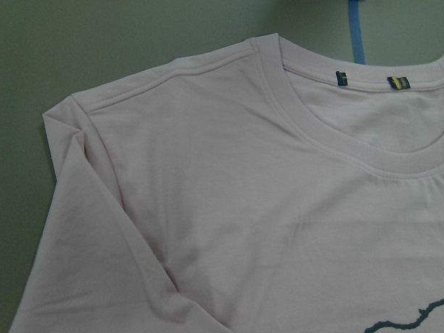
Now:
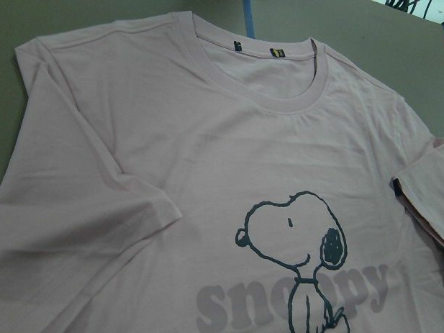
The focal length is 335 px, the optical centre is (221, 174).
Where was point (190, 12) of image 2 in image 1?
[275, 35]
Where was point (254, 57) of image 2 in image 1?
[365, 92]
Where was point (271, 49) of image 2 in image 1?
[390, 78]
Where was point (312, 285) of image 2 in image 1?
out of view
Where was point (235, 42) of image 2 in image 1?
[338, 73]
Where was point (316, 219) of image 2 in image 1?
out of view
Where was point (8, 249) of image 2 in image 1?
out of view
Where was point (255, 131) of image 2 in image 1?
[367, 209]
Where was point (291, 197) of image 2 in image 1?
[421, 312]
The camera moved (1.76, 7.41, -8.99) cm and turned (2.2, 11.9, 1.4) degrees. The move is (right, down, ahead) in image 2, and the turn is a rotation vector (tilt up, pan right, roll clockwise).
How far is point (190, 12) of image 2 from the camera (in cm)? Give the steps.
Same point in image 1: (275, 35)
Lens distortion: small
Without the rotation = (275, 35) rotated by (-2.2, -11.9, -1.4) degrees = (202, 51)
Parallax in y = 51 - 12 = 39 px
Pixels from centre = 51 - 174 = -123 px
Depth = (focal length · move down - pixels from centre · move ahead) / parallax = (335 · 7.41 - (-123) · (-8.99)) / 39 = (2482.35 - 1105.77) / 39 = 1376.58 / 39 = 35.3 cm
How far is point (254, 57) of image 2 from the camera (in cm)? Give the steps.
Same point in image 1: (365, 92)
Lens distortion: small
Without the rotation = (365, 92) rotated by (-2.2, -11.9, -1.4) degrees = (286, 108)
Parallax in y = 108 - 57 = 51 px
Pixels from centre = 108 - 174 = -66 px
Depth = (focal length · move down - pixels from centre · move ahead) / parallax = (335 · 7.41 - (-66) · (-8.99)) / 51 = (2482.35 - 593.34) / 51 = 1889.01 / 51 = 37.0 cm
